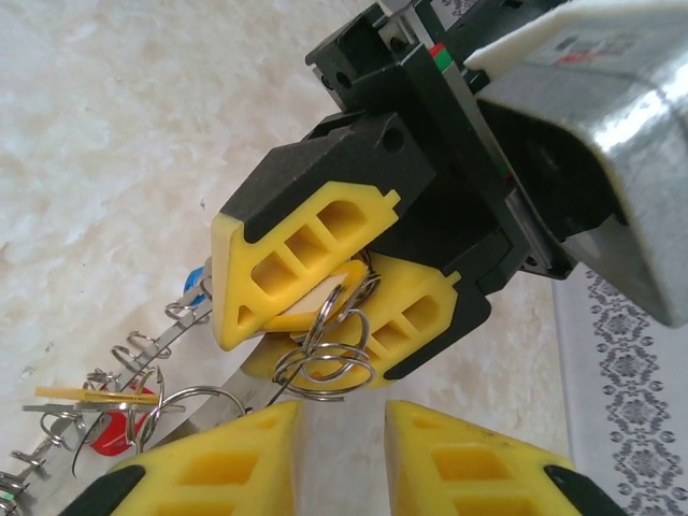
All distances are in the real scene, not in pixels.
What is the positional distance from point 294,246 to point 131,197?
218 mm

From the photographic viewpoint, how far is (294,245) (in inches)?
4.50

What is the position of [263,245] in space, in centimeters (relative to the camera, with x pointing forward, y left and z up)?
(10.5, 2.0, 0.4)

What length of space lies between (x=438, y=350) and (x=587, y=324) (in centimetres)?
60.3

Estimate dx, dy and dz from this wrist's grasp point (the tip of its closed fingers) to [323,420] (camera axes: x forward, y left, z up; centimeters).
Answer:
(23.2, 1.7, -8.7)

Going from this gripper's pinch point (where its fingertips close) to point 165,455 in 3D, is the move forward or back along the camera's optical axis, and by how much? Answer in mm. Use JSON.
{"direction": "back", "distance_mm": 26}

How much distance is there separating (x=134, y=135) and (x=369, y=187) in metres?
0.26

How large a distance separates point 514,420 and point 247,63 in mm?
472

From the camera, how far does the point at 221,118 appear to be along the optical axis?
0.35 meters

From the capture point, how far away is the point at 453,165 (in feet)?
0.37

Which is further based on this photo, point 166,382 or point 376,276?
point 166,382

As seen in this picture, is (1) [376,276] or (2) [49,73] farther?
(2) [49,73]

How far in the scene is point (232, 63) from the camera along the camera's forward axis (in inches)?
14.94

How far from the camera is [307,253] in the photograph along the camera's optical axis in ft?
0.37

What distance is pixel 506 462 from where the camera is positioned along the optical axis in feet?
0.21

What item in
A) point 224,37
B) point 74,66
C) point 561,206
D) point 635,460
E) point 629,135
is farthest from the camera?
point 635,460

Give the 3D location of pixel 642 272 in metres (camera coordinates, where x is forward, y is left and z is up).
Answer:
(0.063, -0.045, -0.002)

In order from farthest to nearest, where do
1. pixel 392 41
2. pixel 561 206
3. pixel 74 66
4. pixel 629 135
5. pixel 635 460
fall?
1. pixel 635 460
2. pixel 74 66
3. pixel 392 41
4. pixel 561 206
5. pixel 629 135

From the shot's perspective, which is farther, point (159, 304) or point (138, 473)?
point (159, 304)

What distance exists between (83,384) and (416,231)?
8.27 inches

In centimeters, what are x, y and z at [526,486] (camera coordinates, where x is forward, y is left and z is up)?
(5.9, -2.5, -3.1)

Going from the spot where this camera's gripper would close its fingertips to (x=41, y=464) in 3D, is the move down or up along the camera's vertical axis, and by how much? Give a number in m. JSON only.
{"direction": "down", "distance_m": 0.068}

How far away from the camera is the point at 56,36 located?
286mm

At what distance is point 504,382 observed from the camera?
493 mm

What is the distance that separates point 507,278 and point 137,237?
9.54 inches

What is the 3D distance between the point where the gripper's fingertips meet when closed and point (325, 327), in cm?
3.6

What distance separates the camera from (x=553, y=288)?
2.191ft
